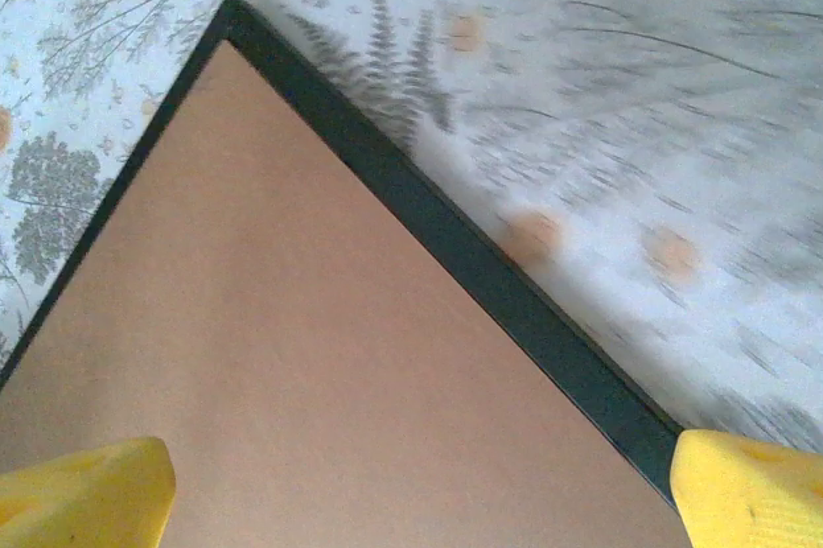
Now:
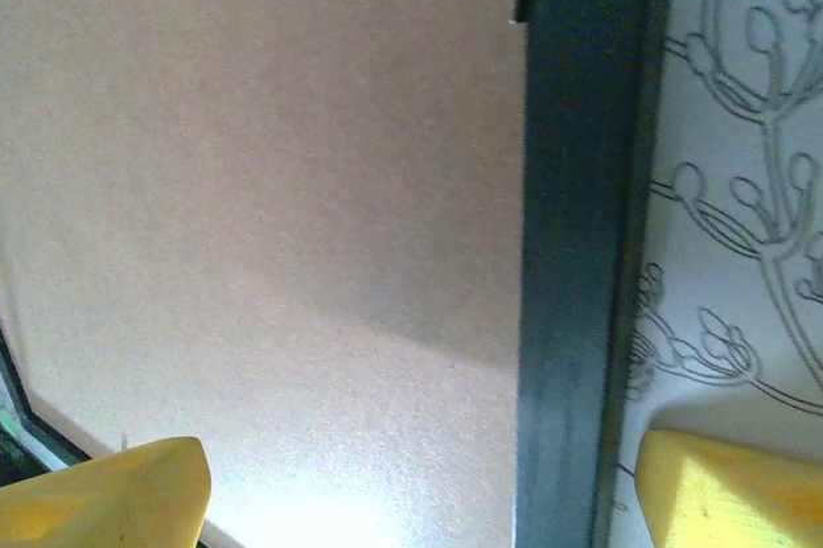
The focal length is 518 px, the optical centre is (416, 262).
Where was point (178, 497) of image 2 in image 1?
on the gripper
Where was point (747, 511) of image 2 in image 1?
on the gripper
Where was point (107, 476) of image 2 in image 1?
on the gripper
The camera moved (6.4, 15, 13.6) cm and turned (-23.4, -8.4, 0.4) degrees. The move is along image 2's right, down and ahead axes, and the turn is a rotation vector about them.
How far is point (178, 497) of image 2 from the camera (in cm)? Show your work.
Same point in image 1: it moves with the camera, so can't triangulate
Depth by eye: about 8.4 cm
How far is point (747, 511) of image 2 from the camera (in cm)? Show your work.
Same point in image 1: it moves with the camera, so can't triangulate
Depth by eye: about 6.5 cm
